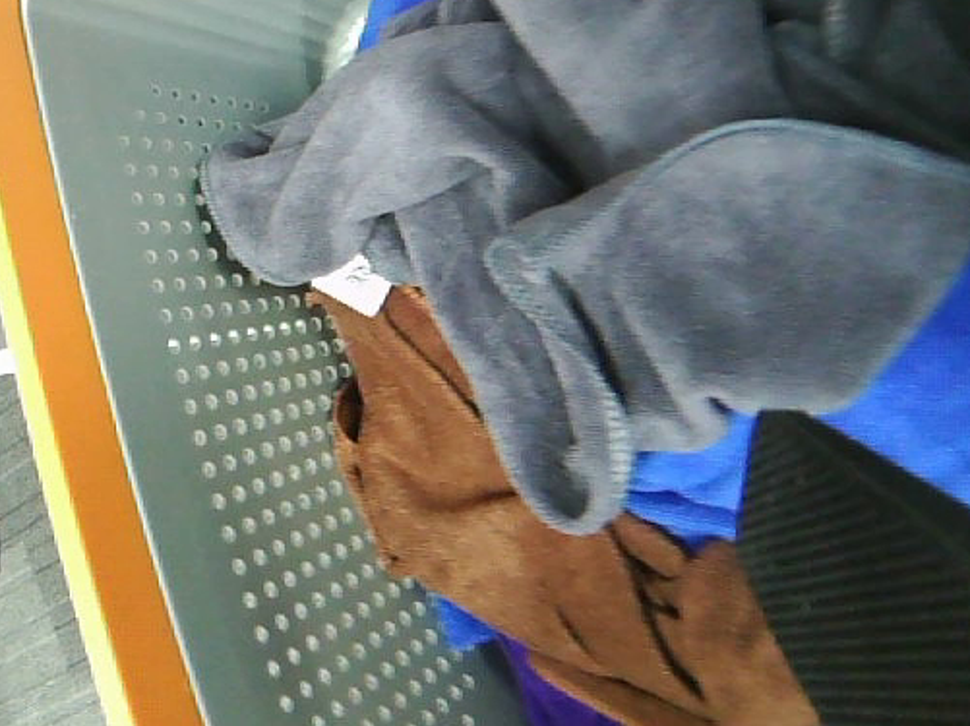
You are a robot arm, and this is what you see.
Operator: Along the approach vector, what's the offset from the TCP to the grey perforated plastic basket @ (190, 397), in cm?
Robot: 17.3cm.
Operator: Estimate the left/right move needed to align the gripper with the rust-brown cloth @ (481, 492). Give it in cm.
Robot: Right: 4.6cm.
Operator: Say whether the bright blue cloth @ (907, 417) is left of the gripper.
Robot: Nope.
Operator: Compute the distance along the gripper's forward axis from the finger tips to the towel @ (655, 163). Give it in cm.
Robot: 13.8cm.
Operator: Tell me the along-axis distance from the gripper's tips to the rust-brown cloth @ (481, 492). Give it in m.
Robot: 0.182m.
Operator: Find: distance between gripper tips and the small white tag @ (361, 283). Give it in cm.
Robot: 21.7cm.
